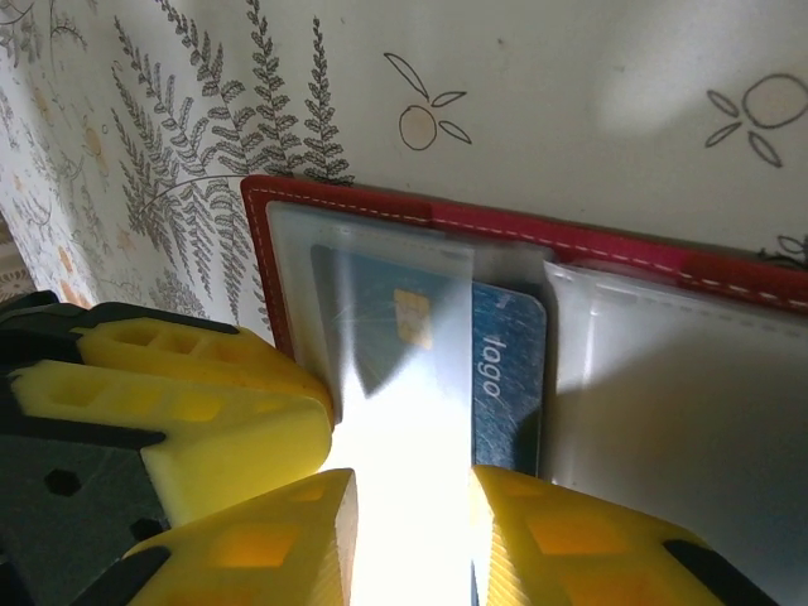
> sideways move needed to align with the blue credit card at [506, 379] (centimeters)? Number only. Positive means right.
+1.7
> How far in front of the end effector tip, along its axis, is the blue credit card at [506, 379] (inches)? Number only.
0.3
